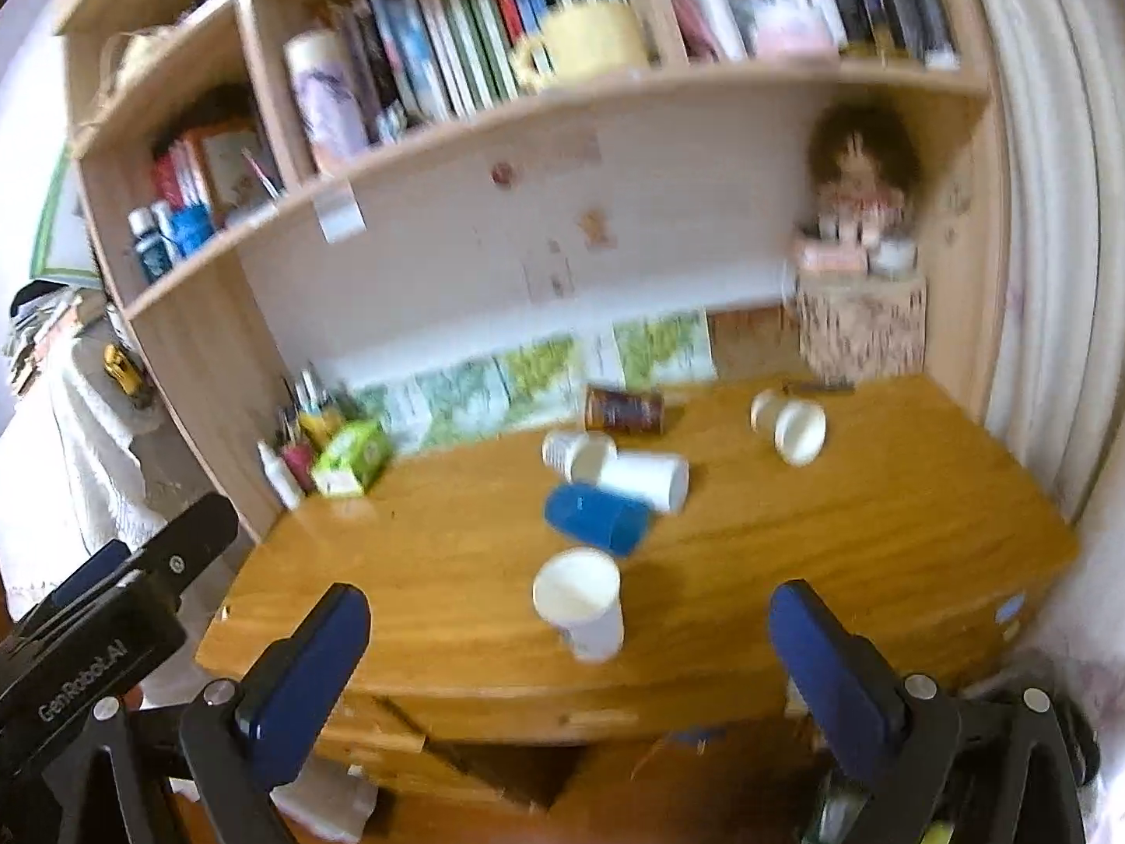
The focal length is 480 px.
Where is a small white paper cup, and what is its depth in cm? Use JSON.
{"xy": [579, 583], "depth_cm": 38.9}
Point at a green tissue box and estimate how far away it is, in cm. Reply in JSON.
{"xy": [359, 453], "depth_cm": 72.9}
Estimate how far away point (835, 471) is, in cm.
51.3
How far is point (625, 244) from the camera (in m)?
0.690
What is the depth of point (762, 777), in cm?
78.8
